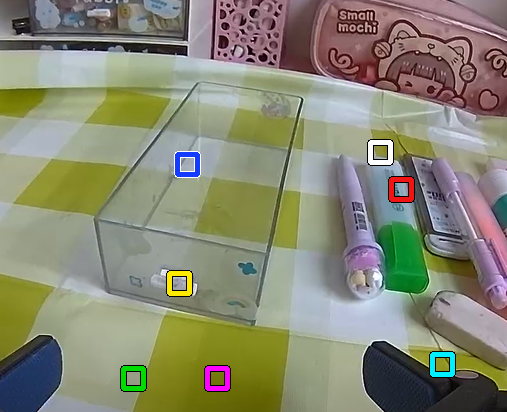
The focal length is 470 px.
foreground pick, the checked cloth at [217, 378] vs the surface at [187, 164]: checked cloth at [217, 378]
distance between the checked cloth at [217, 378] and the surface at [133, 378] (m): 0.035
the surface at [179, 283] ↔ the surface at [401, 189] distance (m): 0.165
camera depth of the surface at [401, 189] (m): 0.289
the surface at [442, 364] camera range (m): 0.195
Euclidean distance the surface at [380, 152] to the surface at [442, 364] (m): 0.194
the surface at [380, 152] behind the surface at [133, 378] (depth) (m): 0.177
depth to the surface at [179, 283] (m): 0.191
